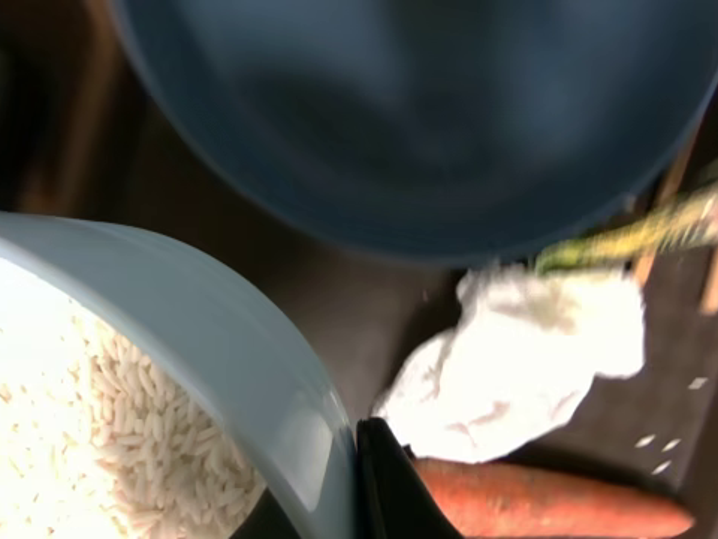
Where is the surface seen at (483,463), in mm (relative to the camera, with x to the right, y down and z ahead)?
(50, 78, 197)

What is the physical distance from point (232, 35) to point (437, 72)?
0.080m

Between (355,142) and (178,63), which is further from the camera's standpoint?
(355,142)

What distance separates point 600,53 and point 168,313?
192mm

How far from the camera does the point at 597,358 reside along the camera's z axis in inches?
7.91

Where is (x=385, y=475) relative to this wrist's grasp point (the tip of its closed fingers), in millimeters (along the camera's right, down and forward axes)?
(7, -5, -26)

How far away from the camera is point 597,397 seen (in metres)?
0.218

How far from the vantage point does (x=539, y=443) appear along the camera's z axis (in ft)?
0.706

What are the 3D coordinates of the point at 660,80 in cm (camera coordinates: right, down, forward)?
(10.5, -6.6, 17.1)

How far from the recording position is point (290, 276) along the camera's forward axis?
0.639ft

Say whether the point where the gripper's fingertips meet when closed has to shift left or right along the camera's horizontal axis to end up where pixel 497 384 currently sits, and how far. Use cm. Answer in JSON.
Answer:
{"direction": "right", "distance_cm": 5.7}

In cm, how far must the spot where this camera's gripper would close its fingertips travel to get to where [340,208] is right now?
9.6

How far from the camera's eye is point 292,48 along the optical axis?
0.184m

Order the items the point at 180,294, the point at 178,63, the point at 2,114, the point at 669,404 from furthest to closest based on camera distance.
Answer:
the point at 669,404
the point at 2,114
the point at 178,63
the point at 180,294

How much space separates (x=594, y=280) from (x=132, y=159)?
0.607ft

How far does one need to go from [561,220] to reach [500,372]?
0.206 feet

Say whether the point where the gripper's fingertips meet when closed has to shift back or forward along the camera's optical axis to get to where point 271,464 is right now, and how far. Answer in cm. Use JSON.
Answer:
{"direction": "back", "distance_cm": 3.4}

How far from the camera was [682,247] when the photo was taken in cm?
21.8

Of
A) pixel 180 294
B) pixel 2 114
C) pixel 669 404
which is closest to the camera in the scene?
pixel 180 294

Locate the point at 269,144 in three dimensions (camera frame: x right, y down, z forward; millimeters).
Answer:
(-33, -46, 178)

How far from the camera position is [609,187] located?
0.164 metres

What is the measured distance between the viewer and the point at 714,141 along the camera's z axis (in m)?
0.216

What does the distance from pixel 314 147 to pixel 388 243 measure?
2.23 inches

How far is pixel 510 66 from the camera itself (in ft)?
0.644

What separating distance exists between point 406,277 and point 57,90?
0.498 ft

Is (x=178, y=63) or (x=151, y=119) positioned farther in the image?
(x=151, y=119)

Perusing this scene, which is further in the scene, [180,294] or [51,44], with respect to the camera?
[51,44]
